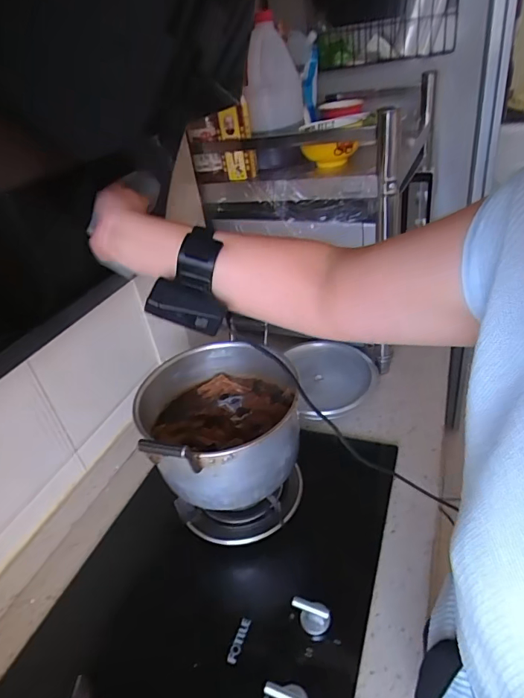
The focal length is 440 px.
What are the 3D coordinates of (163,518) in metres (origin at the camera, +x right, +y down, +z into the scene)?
(-0.165, 0.283, 0.736)

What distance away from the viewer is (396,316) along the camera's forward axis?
0.338 m

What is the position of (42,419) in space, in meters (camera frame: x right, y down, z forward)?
(-0.343, 0.110, 0.689)

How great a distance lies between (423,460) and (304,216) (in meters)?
0.479

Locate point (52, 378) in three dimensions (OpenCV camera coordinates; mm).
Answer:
(-329, 46, 692)

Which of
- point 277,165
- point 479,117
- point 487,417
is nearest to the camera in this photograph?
point 487,417

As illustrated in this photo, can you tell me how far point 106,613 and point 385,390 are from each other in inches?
24.01

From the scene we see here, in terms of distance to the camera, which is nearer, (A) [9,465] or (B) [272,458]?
(B) [272,458]

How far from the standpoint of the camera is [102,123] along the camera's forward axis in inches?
42.90

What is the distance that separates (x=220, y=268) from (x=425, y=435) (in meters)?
0.541

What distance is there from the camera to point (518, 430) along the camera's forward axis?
0.238 m

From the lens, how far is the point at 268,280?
0.416 m

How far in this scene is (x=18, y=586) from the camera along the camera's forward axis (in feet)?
2.087

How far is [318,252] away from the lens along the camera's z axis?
0.412m

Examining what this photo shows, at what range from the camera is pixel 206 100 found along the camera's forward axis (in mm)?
992

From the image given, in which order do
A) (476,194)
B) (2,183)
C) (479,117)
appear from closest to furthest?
1. (2,183)
2. (479,117)
3. (476,194)

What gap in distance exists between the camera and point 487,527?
0.251m

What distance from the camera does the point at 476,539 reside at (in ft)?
0.839

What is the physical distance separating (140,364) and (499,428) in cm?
70.4

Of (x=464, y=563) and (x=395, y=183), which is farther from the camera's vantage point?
(x=395, y=183)

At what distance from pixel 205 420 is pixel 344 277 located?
369 millimetres

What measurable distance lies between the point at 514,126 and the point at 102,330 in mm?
1813

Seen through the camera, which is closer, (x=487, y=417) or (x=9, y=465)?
(x=487, y=417)
